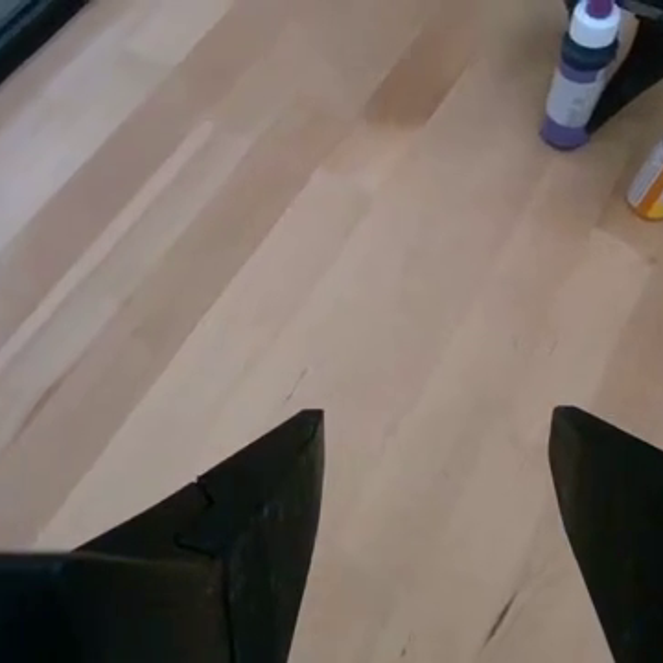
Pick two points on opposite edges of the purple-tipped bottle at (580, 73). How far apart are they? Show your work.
Real size ≈ 3.0 cm
Edges: (559, 67), (605, 80)
Apparent size = sqrt((605 - 559)^2 + (80 - 67)^2) = 48 px
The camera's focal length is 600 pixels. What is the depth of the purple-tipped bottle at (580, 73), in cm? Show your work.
Depth = focal length * real size / apparent size = 600 * 3.0 / 48 = 37.5 cm
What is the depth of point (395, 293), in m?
0.383
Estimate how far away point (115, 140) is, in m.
0.419
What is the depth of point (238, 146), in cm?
42.1
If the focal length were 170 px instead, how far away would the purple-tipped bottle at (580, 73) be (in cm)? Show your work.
Depth = focal length * real size / apparent size = 170 * 3.0 / 48 = 10.6 cm
